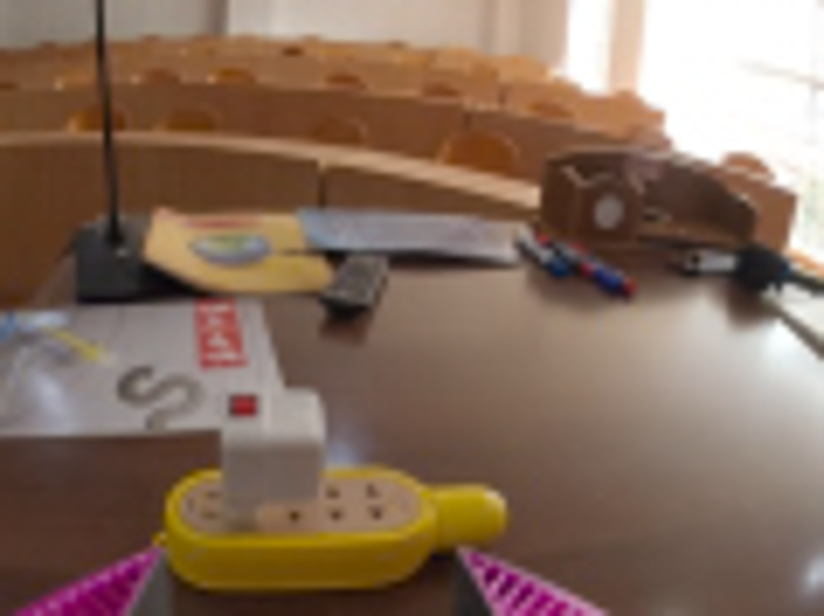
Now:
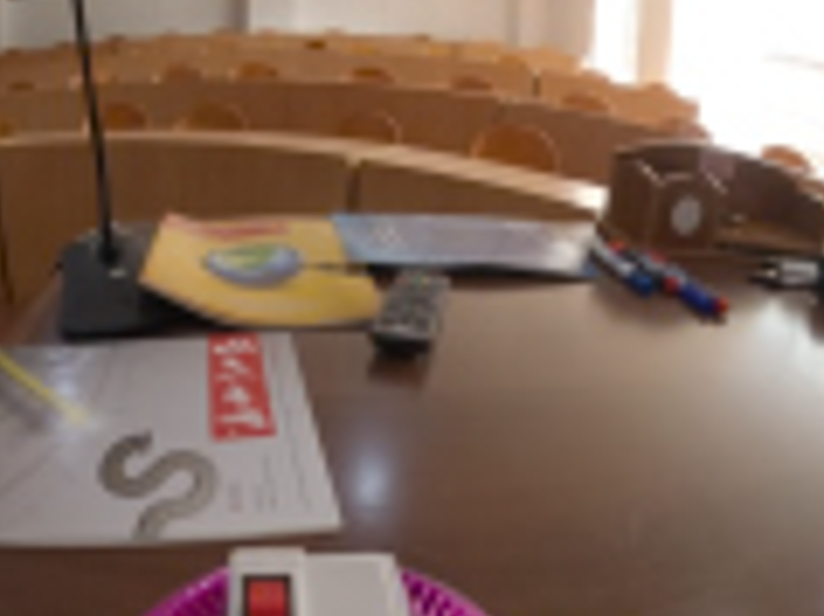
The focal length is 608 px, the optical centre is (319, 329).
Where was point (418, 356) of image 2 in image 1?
[359, 317]
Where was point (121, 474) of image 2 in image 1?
[132, 391]
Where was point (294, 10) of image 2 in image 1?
[272, 15]
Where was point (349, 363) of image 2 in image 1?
[306, 323]
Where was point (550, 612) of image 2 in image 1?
[442, 482]
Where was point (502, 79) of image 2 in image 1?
[471, 86]
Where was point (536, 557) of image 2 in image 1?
[435, 447]
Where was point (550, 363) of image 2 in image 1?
[466, 325]
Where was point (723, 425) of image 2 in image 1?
[608, 373]
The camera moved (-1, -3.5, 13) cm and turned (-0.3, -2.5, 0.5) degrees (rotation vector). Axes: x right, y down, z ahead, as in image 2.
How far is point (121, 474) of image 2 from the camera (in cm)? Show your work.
Match in image 1: (132, 391)
Lens distortion: too large to triangulate
Depth by eye ≈ 32.3 cm
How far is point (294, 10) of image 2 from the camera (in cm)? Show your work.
Match in image 1: (272, 15)
Lens distortion: too large to triangulate
Depth by eye ≈ 631.7 cm
